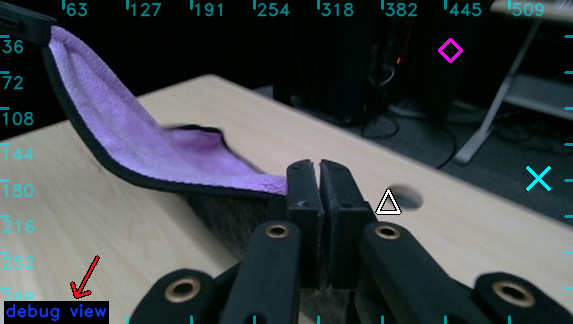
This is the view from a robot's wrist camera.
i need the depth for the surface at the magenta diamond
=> roughly 1.53m
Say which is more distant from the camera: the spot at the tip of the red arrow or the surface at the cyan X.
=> the surface at the cyan X
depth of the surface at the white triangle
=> roughly 0.39m
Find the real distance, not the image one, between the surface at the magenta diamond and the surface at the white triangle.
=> roughly 1.50m
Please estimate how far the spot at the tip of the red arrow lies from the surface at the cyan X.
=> roughly 2.00m
